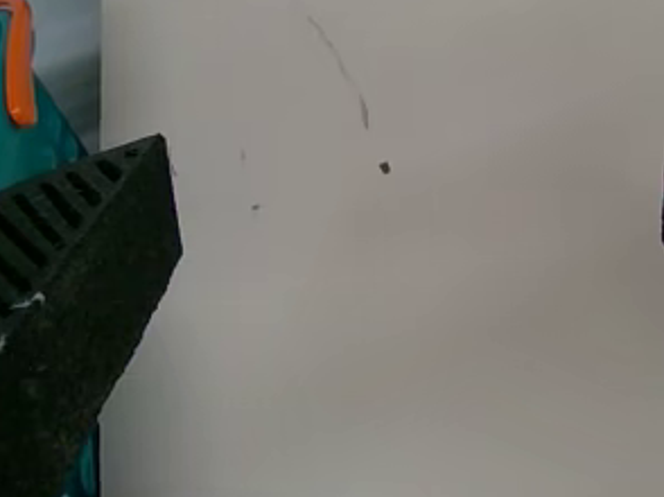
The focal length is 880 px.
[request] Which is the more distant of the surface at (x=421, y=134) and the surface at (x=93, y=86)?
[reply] surface at (x=93, y=86)
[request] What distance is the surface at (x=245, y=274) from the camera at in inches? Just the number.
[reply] 14.6
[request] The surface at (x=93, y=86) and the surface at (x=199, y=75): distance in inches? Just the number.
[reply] 4.9
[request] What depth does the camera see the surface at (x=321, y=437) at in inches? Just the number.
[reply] 12.6
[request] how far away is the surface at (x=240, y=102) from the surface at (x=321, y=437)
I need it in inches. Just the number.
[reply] 6.9
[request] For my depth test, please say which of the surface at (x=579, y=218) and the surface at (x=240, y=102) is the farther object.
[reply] surface at (x=240, y=102)
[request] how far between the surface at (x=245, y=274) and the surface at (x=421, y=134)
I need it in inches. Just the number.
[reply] 3.7
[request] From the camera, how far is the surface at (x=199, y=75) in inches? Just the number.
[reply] 17.5
